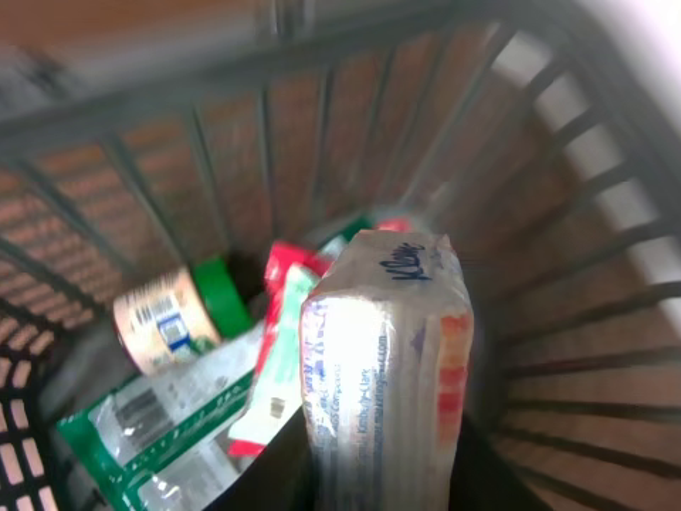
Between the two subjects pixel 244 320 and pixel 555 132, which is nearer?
pixel 555 132

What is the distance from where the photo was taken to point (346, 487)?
0.07m

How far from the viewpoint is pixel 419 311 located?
0.07 metres

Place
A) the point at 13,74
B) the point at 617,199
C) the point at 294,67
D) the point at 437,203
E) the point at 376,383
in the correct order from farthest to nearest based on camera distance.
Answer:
the point at 437,203, the point at 617,199, the point at 294,67, the point at 13,74, the point at 376,383

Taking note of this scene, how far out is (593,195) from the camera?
26.1 centimetres

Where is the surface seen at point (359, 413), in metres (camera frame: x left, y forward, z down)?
(-0.003, 0.070, 0.024)

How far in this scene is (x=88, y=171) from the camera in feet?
0.73

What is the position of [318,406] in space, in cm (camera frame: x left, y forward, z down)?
(0.3, 7.2, 2.4)

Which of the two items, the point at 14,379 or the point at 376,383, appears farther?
the point at 14,379

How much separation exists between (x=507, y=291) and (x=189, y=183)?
0.26m

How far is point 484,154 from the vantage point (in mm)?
332

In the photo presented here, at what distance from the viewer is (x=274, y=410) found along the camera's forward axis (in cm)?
32.8

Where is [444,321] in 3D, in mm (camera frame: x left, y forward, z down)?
(-15, 66, 9)

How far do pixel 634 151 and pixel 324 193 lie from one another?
8.46 inches

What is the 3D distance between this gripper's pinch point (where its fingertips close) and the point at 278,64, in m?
0.18

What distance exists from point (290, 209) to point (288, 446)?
29.8 centimetres

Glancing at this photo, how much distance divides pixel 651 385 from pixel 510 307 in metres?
0.13

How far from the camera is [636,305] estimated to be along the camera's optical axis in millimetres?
261

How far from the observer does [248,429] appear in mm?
331

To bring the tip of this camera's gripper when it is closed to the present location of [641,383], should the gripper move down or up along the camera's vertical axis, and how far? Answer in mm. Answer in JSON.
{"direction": "down", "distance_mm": 45}

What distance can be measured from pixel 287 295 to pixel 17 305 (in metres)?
0.17

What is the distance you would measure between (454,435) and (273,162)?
24.5cm

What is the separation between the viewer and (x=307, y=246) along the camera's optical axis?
1.376ft

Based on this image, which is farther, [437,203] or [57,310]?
[437,203]

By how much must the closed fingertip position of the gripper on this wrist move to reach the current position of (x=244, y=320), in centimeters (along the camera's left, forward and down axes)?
(7.7, 25.3, 1.4)

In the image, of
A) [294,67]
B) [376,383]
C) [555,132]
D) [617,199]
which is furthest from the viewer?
[555,132]

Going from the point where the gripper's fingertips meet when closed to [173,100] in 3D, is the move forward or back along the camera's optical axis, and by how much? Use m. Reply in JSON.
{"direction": "forward", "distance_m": 0.114}
